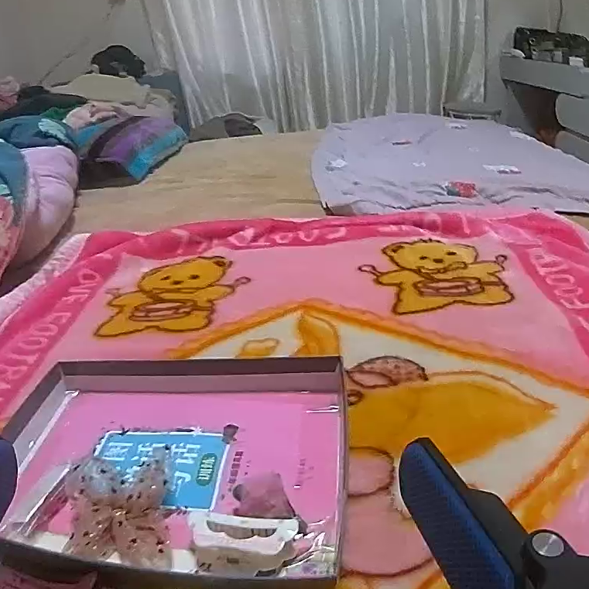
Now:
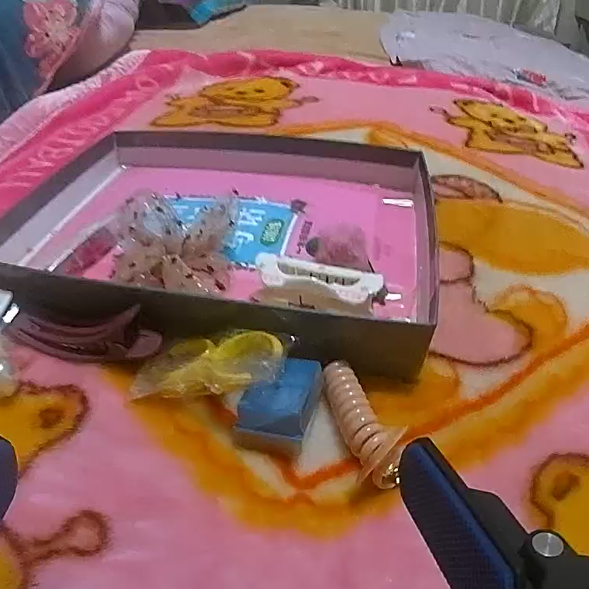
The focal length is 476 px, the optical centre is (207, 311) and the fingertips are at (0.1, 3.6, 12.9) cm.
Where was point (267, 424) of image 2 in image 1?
out of view
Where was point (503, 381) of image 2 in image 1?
out of view
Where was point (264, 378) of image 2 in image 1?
out of view
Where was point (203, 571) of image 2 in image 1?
out of view
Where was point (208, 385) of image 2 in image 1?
out of view
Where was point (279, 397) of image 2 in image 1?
out of view
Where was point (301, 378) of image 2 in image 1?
out of view
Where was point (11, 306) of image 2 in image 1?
out of view
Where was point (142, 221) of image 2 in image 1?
[90, 483]
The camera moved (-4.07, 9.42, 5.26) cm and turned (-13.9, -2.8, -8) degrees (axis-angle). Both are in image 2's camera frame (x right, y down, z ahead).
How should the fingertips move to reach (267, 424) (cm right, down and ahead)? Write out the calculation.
Same point in image 1: out of view, so can't triangulate
Depth by eye ~ 20.1 cm
Right of the camera = (x - centre x) * depth / focal length = (267 - 207) * 20.1 / 476 = 2.5 cm
Down from the camera = (y - centre y) * depth / focal length = (424 - 311) * 20.1 / 476 = 4.8 cm
Offset = (right, down, depth) - fingertips = (2.5, 4.8, 20.1) - (0.1, 3.6, 12.9) = (2.4, 1.2, 7.2) cm
Would the fingertips close on that exact spot? no
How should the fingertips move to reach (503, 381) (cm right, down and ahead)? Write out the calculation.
Same point in image 1: out of view, so can't triangulate
Depth by eye ~ 22.7 cm
Right of the camera ~ 16.6 cm
Down from the camera ~ 4.0 cm
Offset = (right, down, depth) - fingertips = (16.6, 4.0, 22.7) - (0.1, 3.6, 12.9) = (16.5, 0.4, 9.8) cm
Would the fingertips close on that exact spot? no
